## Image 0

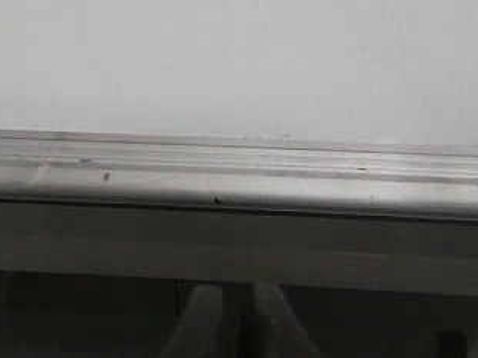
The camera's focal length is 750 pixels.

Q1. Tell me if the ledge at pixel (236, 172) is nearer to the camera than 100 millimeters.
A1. No.

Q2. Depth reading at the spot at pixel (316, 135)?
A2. 223 millimeters.

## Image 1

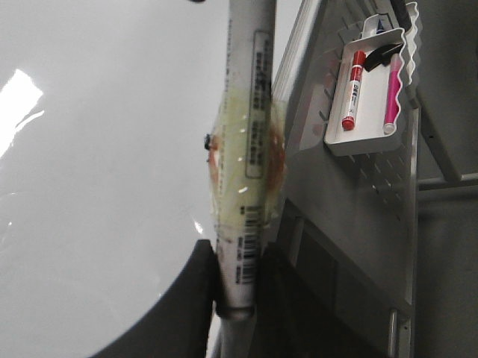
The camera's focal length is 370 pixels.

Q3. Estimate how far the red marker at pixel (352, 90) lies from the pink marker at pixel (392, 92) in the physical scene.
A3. 61 millimeters.

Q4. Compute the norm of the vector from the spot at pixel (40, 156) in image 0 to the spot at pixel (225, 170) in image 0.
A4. 57 millimeters.

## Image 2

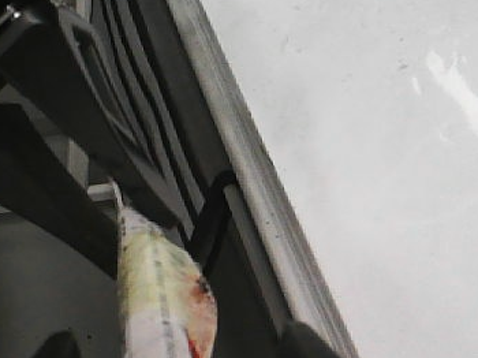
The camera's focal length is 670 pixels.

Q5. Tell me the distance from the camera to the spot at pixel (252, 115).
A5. 353 millimeters.

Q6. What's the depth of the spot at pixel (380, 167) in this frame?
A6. 298 millimeters.

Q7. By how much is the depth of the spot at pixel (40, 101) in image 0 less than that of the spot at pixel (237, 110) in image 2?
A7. 128 millimeters.

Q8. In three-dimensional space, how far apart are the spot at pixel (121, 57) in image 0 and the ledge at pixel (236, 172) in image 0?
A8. 50 millimeters.

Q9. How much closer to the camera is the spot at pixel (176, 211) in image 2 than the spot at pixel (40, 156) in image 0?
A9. 40 millimeters.

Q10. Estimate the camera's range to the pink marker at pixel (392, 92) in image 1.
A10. 457 millimeters.

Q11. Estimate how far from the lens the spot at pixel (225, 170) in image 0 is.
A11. 226 millimeters.

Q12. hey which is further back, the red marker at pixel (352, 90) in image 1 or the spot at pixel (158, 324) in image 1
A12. The red marker at pixel (352, 90) in image 1.

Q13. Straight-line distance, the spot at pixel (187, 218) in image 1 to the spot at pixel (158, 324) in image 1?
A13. 177 millimeters.

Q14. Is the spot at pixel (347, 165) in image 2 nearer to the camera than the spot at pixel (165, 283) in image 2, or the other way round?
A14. The spot at pixel (165, 283) in image 2.

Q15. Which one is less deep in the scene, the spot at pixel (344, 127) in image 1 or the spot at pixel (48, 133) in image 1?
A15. The spot at pixel (48, 133) in image 1.

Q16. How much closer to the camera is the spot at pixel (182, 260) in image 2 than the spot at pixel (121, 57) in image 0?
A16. 65 millimeters.

